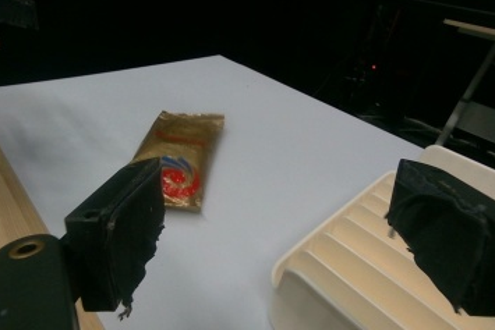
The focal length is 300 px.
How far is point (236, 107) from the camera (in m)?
0.527
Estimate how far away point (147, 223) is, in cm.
8.5
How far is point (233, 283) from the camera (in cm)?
25.3
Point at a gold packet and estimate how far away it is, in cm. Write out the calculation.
Position in the image: (181, 137)
Opposite edges: (141, 146), (209, 164)
Span in the image = √((209 − 141)² + (164 − 146)²) = 70 px
Real span ≈ 8.1 cm
Distance = focal length × real span ÷ span in the image = 300 × 8.1 ÷ 70 = 34.7 cm
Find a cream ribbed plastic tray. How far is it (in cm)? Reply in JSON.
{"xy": [352, 284], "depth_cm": 20.6}
